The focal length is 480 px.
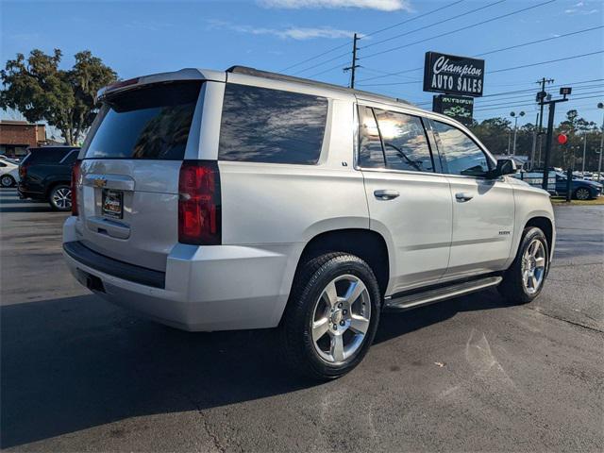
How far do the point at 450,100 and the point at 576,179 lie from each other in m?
11.0

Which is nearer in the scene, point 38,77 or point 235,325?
point 235,325

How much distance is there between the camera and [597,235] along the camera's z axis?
11.6 m

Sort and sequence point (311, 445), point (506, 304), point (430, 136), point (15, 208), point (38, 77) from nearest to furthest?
point (311, 445) < point (430, 136) < point (506, 304) < point (15, 208) < point (38, 77)

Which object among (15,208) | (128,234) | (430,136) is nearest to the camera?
(128,234)

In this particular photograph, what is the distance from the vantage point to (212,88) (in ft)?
9.68

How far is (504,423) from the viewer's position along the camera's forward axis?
2.93 metres

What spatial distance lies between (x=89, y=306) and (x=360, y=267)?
3.01m

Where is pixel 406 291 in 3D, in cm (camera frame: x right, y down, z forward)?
(88, 55, 408)

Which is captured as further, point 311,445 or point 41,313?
point 41,313

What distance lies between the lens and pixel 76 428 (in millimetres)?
2738

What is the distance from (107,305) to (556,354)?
13.8 ft

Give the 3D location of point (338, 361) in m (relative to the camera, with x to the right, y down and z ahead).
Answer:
(0.26, 0.95, 3.40)

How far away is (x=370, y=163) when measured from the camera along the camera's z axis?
365cm

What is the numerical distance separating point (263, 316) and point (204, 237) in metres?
0.64

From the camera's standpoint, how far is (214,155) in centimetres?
285

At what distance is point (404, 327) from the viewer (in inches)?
180

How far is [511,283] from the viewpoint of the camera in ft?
17.3

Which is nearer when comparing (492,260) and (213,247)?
(213,247)

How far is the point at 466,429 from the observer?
284 cm

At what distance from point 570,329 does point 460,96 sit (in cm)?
1866

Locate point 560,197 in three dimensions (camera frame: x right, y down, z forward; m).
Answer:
(14.89, -1.66, 27.91)

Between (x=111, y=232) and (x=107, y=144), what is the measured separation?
733 millimetres
